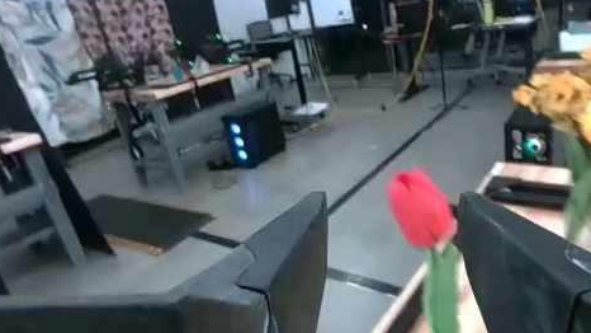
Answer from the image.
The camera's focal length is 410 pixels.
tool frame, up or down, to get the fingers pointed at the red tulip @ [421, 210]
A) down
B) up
A
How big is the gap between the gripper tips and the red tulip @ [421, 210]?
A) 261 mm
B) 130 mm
B
